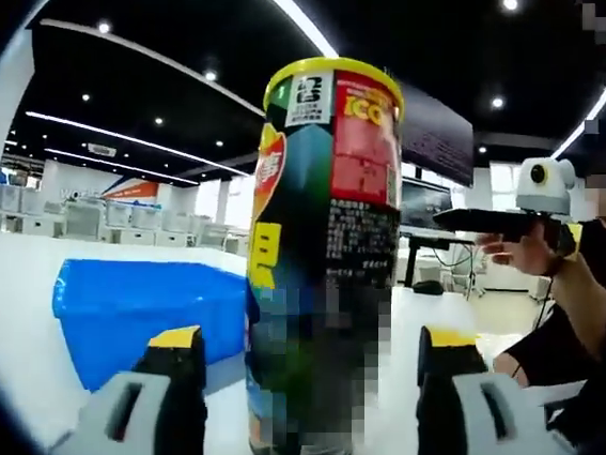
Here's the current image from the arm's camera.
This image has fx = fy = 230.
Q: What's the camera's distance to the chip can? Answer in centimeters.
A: 7.2 cm.
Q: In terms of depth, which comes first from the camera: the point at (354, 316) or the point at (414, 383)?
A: The point at (354, 316).
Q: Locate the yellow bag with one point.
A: No yellow bag in view, so I can't say.
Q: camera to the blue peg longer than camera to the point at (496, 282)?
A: The camera can't see the blue peg from here.
